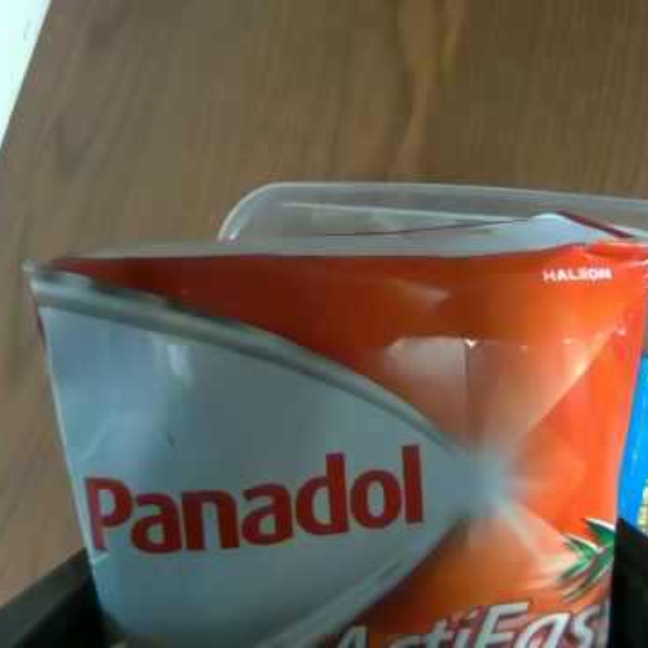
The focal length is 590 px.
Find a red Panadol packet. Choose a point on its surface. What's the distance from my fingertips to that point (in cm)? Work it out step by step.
Where the fingertips would meet: at (354, 532), depth ≈ 9.5 cm
Red Panadol packet: at (344, 396), depth ≈ 6.1 cm
Ahead = object depth - fingertip depth = 6.1 - 9.5 = -3.4 cm
Right of the fingertips ≈ -0.1 cm
Down from the fingertips ≈ -2.6 cm
Distance = √(ahead² + right² + down²) = √((-3.4)² + (-0.1)² + (-2.6)²) = 4.3 cm
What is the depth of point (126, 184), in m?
0.36
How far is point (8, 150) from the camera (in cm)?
43.3
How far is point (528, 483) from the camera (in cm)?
6.5
